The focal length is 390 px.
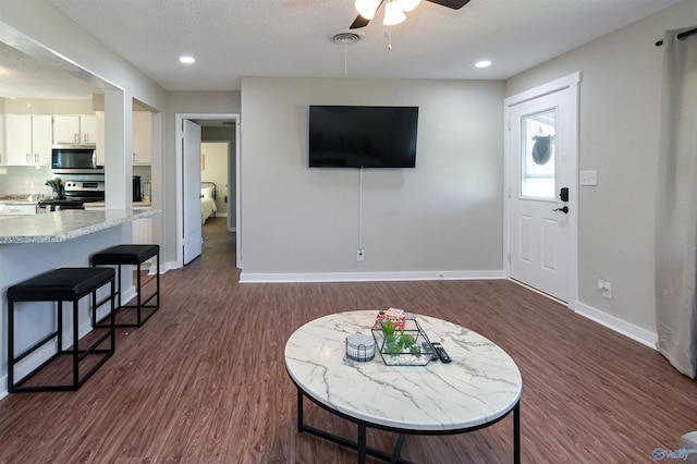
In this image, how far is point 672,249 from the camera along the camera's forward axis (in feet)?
8.55

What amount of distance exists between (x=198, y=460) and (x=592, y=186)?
360 centimetres

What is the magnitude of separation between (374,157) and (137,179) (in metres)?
3.55

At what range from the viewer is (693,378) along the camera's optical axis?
2385 millimetres

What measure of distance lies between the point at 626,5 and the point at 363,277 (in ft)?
11.4

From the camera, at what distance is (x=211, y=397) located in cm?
219

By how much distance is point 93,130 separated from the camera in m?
5.77

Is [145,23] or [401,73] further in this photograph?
[401,73]

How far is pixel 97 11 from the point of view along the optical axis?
2838 mm

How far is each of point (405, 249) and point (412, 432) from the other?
3711 mm

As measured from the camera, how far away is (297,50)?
3691 mm

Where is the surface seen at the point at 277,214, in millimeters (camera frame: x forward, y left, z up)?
(4711, 859, 216)

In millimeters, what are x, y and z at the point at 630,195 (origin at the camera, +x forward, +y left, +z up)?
(3088, -2223, 288)

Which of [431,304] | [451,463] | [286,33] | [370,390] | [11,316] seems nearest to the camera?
[370,390]

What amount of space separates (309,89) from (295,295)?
2.42 metres

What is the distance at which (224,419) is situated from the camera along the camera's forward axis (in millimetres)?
1975

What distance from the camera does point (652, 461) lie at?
168cm

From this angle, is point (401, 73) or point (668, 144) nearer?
point (668, 144)

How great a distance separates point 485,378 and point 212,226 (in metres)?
9.89

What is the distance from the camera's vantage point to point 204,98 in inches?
207

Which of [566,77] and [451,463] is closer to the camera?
[451,463]

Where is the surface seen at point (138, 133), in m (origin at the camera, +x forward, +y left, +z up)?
(5.30, 2.84, 1.34)

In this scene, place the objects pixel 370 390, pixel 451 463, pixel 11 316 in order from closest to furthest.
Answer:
pixel 370 390, pixel 451 463, pixel 11 316
